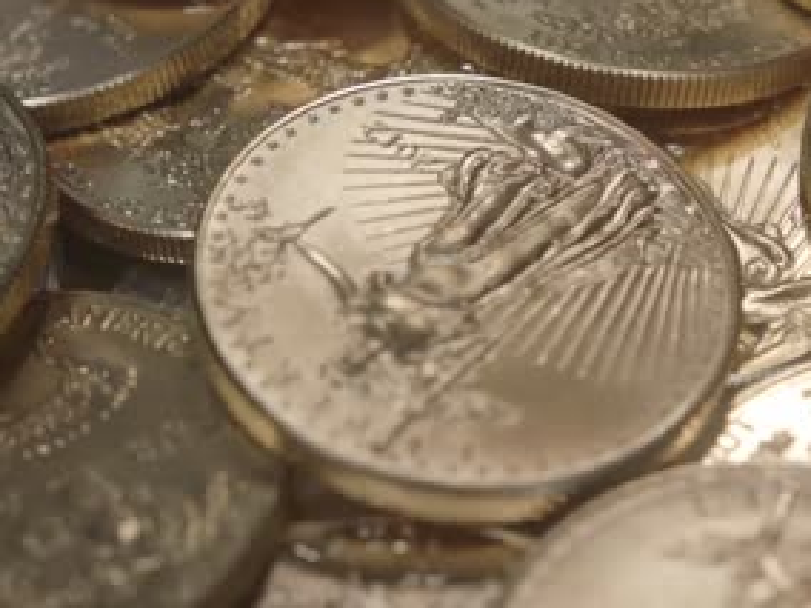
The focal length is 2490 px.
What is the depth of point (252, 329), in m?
0.145
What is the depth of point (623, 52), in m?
0.166
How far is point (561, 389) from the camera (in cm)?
14.4
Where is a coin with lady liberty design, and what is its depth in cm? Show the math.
Pixel: (464, 298)
Endpoints: (201, 264), (732, 332)
Size in the image = √((732 - 201)² + (332 - 264)²) = 535 px
Physical size ≈ 3.2 cm
Distance = focal length · physical size / size in the image = 2490 · 3.2 / 535 = 14.9 cm
